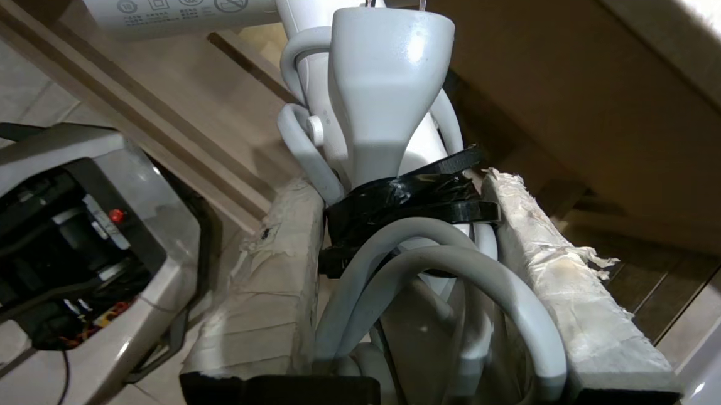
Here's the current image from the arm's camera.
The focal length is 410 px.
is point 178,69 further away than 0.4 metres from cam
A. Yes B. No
A
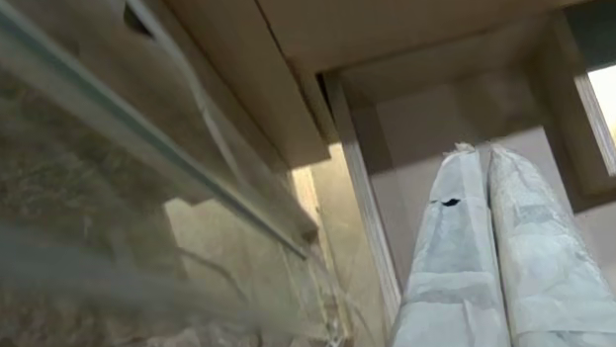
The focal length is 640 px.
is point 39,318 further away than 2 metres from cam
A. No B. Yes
A
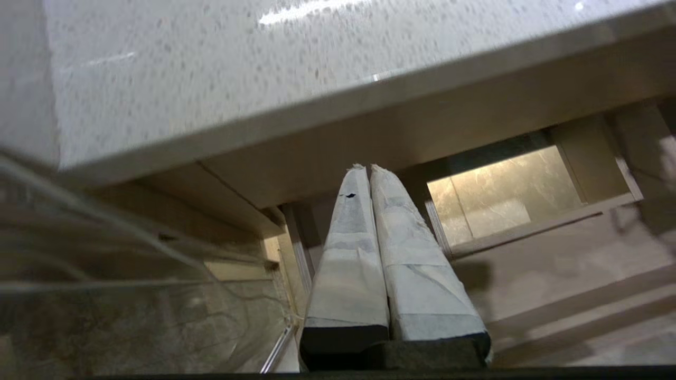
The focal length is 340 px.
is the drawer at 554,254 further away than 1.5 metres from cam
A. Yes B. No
B
